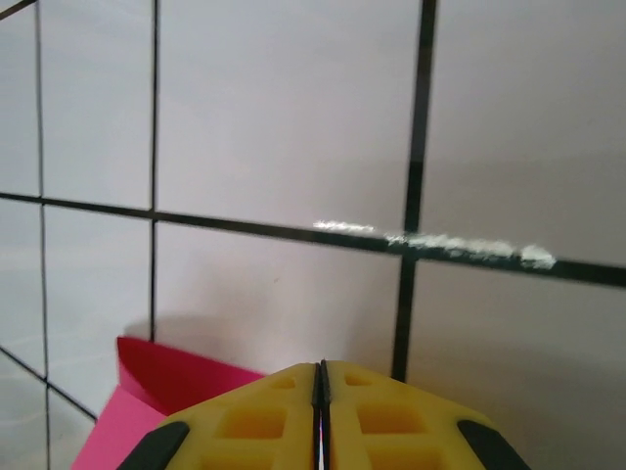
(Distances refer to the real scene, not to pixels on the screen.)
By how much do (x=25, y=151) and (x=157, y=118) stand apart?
0.12 m

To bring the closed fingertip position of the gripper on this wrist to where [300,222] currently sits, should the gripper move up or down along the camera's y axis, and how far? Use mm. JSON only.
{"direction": "up", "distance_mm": 39}

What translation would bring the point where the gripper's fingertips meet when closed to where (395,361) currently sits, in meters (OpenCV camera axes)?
(0.018, -0.005, -0.001)

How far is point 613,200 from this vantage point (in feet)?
0.22

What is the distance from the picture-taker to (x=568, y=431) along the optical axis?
0.238 feet

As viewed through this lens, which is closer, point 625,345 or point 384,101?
point 625,345

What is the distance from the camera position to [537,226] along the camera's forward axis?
7.4 centimetres

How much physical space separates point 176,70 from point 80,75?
0.224 ft

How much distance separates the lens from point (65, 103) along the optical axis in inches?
7.01

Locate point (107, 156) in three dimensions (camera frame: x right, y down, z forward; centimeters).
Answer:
(-8.6, -3.5, 16.0)

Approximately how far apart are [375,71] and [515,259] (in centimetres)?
5.2

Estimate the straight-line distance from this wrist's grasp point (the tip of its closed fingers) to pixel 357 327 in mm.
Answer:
16

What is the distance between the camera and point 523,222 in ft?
0.24

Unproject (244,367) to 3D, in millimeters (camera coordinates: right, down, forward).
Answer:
(-22, 40, 121)

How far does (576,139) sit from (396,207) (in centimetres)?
3.6

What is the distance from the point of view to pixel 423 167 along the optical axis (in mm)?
85

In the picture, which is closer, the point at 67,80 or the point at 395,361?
the point at 395,361

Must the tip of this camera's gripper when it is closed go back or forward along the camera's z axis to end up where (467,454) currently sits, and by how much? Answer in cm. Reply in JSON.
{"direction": "back", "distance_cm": 3.8}

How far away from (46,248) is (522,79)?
0.732 ft

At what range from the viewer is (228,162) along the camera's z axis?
11.9 centimetres

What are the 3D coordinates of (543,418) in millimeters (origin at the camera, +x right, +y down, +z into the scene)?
(45, 35, 75)

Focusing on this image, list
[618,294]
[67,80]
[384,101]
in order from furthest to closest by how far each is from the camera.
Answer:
[67,80]
[384,101]
[618,294]

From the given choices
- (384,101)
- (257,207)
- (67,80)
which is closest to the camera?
(384,101)

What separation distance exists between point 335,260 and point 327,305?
0.041 feet

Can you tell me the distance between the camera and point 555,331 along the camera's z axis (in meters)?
0.07

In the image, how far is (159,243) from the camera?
0.468 feet
